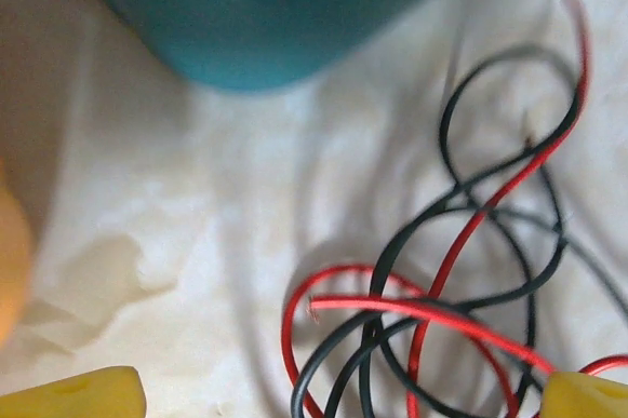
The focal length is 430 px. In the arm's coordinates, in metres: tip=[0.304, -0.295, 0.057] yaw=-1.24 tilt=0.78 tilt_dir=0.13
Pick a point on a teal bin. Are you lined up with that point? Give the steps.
Teal bin: at (249, 32)
Where the gripper would land, going straight down: (322, 387)
Error right in the picture ≈ -0.026 m
Error up in the picture ≈ 0.086 m
Picture right, in the arm's axes = (cos(yaw), sin(yaw)) = (cos(-1.24), sin(-1.24)) = (0.325, -0.946)
Picture up, in the arm's axes = (-sin(yaw), cos(yaw)) = (0.946, 0.325)
Move = error right * picture right + error up * picture up = -0.026 * (0.325, -0.946) + 0.086 * (0.946, 0.325) = (0.073, 0.053) m
Target = tip + move = (0.304, -0.295) + (0.073, 0.053) = (0.377, -0.242) m
Length of the move = sqrt(0.073^2 + 0.053^2) = 0.090 m
Lined up (within 0.02 m)? 0.090 >= 0.02, so no
